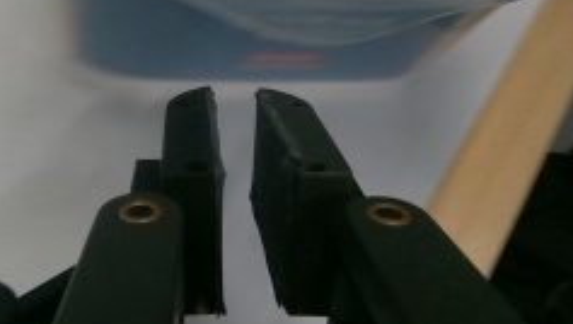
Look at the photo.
1. Find the depth of the surface at 395,184. Report lengths in cm. No need to be exact. Say it as you would aloud.
Seventeen centimetres
2. which is nearer, the surface at 494,56 or the surface at 187,122
The surface at 187,122
3. How far into the scene is the surface at 455,155, counting from the camera in cm? No need to be exact. Say it as you would aloud.
Nineteen centimetres
4. How much farther into the scene does the surface at 276,247 lie than the surface at 385,257 in cm? No need to be exact. Say it as you would aloud.
Two centimetres
5. From the camera, how far is the surface at 262,305 in cm? No need to be exact. Say it as you would aloud.
Twelve centimetres
